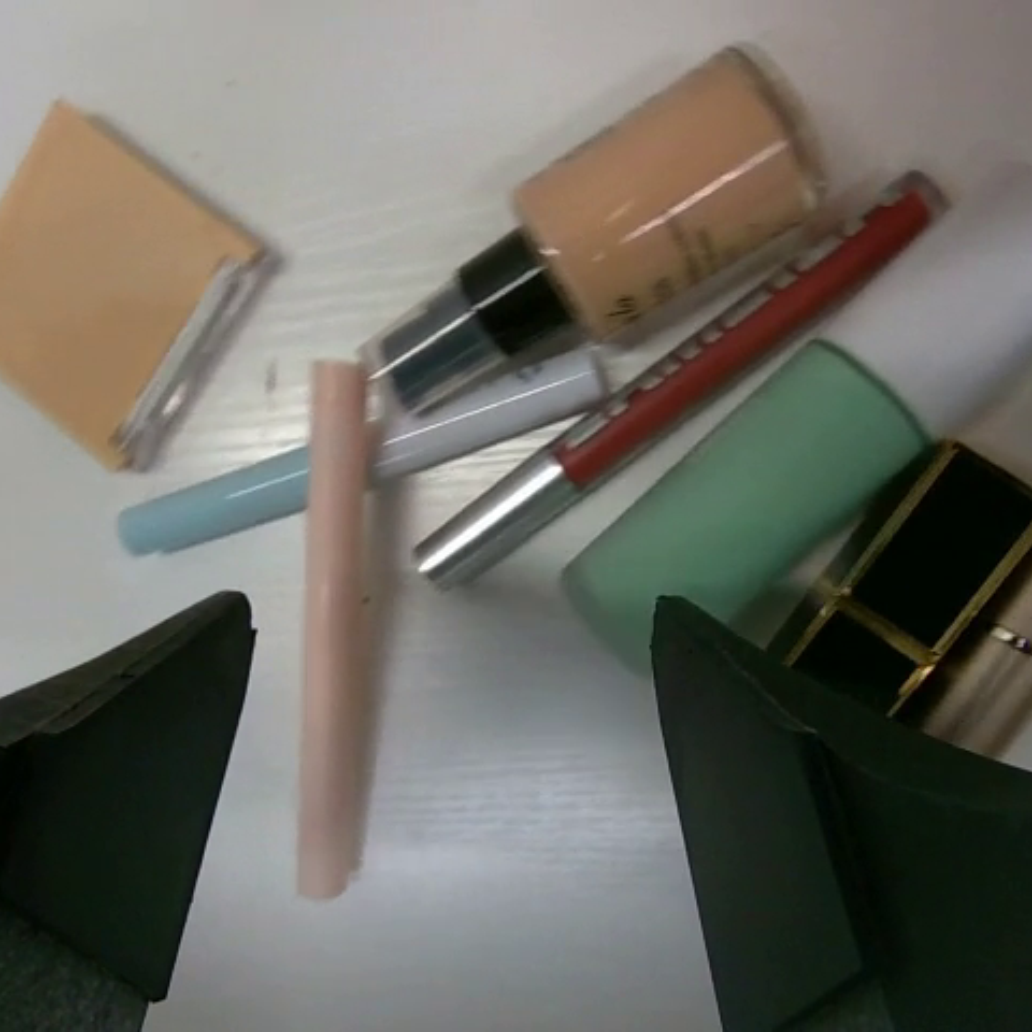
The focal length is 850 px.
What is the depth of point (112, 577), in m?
0.23
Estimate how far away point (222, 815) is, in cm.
22.2
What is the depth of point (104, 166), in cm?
21.0
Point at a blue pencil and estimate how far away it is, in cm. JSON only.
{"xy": [237, 502], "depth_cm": 21.2}
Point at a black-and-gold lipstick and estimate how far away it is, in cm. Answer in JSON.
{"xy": [936, 568], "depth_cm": 16.2}
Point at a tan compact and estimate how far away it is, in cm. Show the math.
Position in the image: (99, 282)
Opposite edges: (27, 399), (173, 173)
Apparent size = √((173 - 27)² + (399 - 173)²) = 269 px
Actual size ≈ 7.0 cm
Depth = focal length × actual size / apparent size = 850 × 7.0 / 269 = 22.1 cm
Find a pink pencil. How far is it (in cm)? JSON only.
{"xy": [336, 624], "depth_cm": 20.0}
